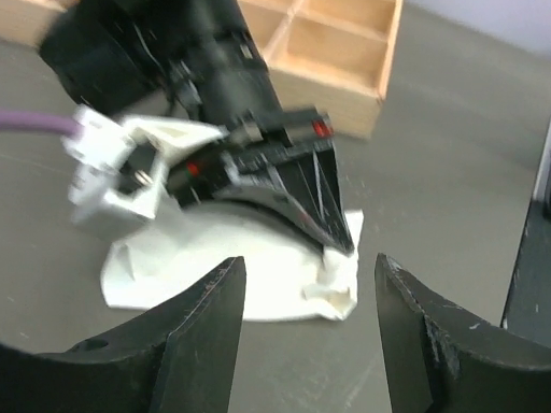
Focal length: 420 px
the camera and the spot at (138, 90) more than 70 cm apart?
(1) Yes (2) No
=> 2
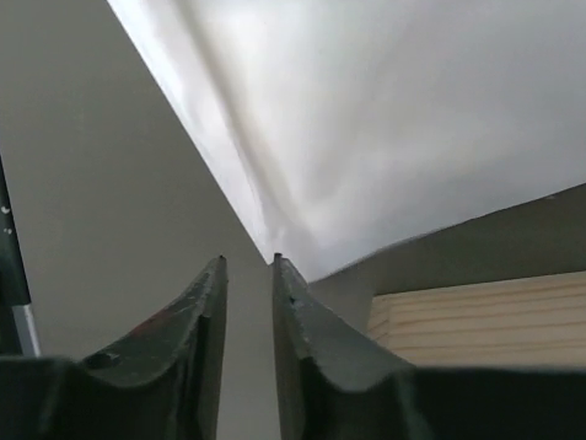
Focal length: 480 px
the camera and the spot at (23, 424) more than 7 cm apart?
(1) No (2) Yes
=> 1
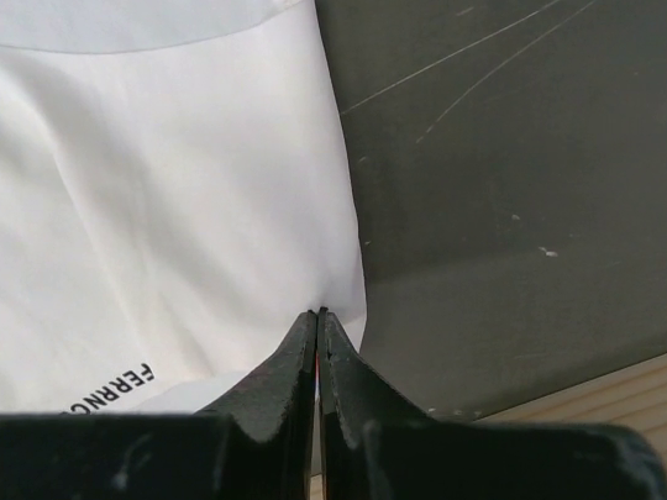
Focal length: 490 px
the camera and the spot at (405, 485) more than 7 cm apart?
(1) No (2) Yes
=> 1
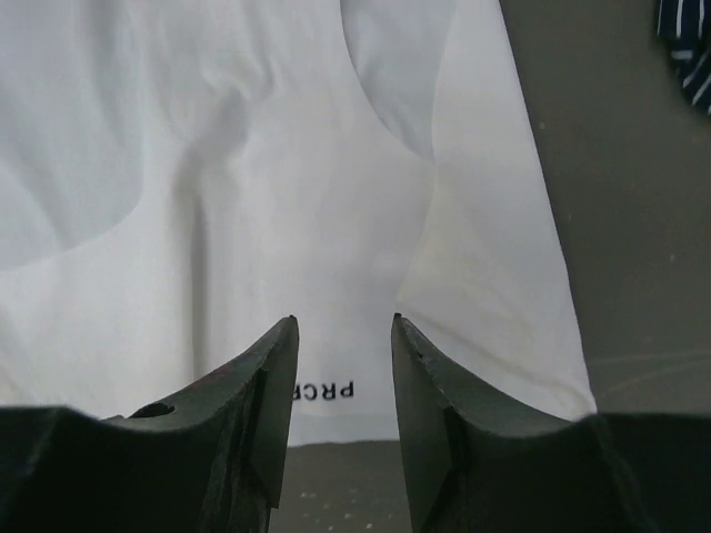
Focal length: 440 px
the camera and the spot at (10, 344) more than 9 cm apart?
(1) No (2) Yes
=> 2
